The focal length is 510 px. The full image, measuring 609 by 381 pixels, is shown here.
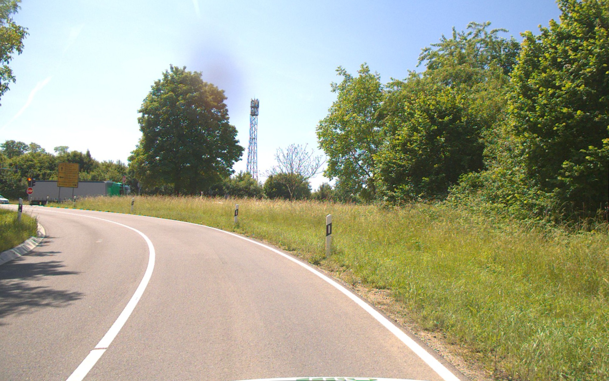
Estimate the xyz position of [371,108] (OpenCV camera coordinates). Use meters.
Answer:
(3.73, -4.53, 31.00)

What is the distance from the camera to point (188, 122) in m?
57.4

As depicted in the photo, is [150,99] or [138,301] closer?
[138,301]

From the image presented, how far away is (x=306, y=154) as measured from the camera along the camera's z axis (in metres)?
37.0

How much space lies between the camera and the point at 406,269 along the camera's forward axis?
395 inches

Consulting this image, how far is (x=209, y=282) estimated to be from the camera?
333 inches

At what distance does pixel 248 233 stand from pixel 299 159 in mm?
18254

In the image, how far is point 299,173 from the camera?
37.1 meters

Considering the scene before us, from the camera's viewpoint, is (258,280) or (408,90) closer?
(258,280)

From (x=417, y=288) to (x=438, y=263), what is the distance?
309cm

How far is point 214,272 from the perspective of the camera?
9521mm

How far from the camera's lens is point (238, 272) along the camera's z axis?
9447mm

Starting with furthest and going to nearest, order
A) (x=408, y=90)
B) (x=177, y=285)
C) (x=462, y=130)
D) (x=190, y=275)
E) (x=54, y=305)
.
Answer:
(x=408, y=90) → (x=462, y=130) → (x=190, y=275) → (x=177, y=285) → (x=54, y=305)

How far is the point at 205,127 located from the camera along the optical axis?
5422cm

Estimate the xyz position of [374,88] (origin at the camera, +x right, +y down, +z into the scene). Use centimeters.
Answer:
(374, -544, 2945)

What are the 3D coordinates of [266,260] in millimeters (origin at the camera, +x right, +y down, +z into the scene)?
(-946, 1535, 11362)

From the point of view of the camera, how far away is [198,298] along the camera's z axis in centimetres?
721

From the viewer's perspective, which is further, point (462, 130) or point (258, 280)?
point (462, 130)

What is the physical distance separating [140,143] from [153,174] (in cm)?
447

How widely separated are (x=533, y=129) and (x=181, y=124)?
46.3 m

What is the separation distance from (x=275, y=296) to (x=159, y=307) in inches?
65.9

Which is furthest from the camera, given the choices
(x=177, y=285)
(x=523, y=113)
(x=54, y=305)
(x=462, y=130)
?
(x=462, y=130)

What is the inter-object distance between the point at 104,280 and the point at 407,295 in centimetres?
503
